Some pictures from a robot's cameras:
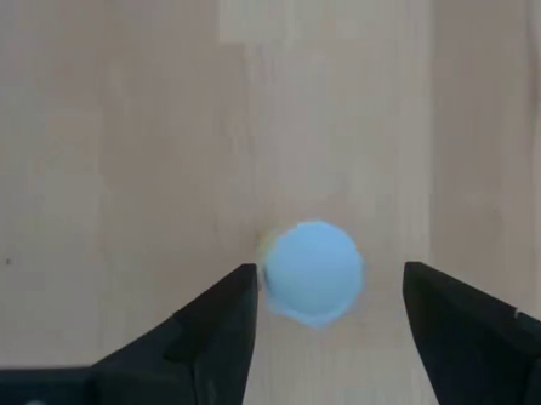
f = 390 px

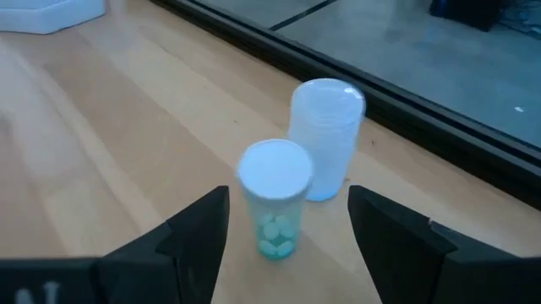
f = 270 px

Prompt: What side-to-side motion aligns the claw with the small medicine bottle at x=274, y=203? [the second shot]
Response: 0.3 inches to the left.

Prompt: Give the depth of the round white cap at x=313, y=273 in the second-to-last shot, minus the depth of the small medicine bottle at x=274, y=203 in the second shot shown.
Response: 1.1 inches.

